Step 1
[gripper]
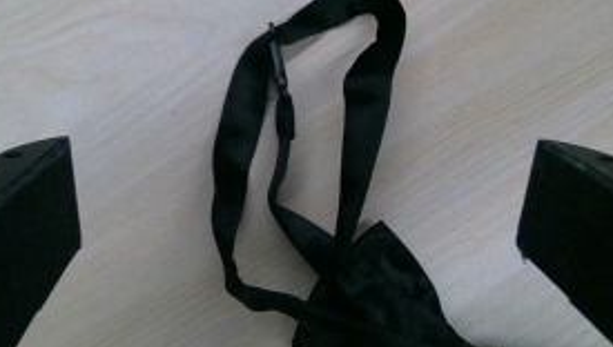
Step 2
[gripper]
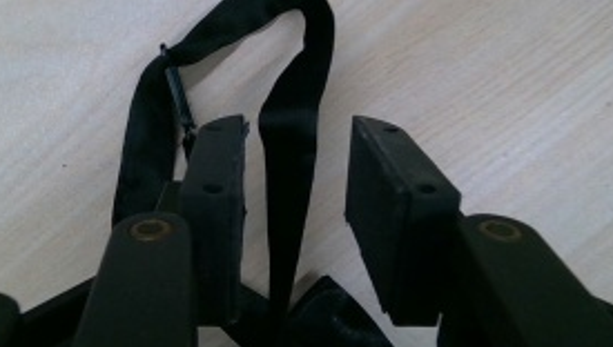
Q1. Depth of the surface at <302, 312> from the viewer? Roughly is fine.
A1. about 13 cm

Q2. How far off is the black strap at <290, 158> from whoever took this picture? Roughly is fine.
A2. about 12 cm

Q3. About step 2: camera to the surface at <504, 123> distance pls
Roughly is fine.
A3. about 14 cm

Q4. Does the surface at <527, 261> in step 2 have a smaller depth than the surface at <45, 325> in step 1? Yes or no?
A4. yes

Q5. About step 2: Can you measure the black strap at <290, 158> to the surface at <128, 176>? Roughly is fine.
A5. about 5 cm

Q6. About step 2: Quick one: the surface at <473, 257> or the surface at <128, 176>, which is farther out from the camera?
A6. the surface at <128, 176>

